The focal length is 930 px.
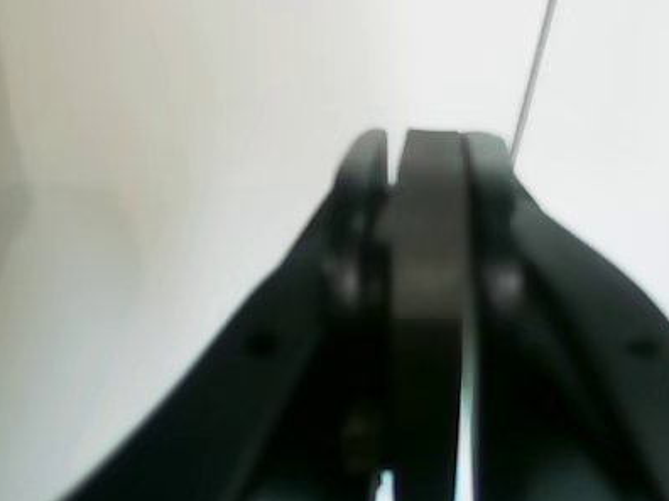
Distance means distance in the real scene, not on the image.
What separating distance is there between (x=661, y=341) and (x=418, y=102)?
11.4 cm

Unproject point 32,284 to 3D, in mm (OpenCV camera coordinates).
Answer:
(-58, 7, 191)

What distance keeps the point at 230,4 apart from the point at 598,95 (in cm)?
7.6

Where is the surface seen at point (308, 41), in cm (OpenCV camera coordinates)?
(-0.4, -4.1, 18.7)

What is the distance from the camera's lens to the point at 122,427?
192 mm

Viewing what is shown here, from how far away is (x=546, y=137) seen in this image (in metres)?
0.187

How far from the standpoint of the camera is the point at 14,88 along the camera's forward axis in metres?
0.189

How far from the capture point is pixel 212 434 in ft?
0.242

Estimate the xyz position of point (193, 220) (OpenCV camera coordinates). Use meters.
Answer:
(-0.027, -0.006, 0.190)

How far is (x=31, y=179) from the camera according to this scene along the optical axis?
189 mm

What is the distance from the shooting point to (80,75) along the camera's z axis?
18.8 centimetres

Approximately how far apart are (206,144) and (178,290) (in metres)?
0.030

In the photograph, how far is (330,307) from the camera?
0.089 meters

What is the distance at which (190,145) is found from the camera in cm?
18.9

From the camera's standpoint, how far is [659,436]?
0.069 meters

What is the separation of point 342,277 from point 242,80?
0.337ft
